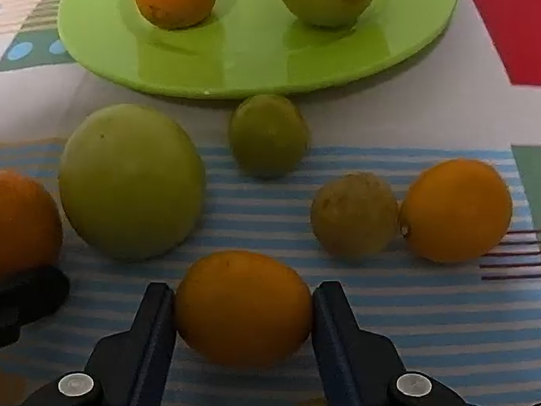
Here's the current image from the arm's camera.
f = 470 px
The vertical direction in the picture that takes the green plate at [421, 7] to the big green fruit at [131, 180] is down.
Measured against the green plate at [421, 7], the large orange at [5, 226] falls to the left in the image.
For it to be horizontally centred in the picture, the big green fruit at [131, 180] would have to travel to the right.
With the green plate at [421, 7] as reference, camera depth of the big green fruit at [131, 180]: closer.
